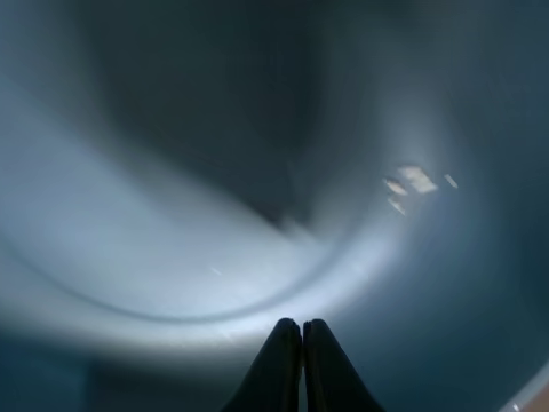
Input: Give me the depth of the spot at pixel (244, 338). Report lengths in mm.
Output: 140
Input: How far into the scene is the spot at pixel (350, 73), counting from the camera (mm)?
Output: 105
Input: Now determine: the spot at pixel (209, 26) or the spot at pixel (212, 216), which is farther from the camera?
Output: spot at pixel (212, 216)
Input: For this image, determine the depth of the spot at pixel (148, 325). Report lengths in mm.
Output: 136
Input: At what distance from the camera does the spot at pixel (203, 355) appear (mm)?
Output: 141
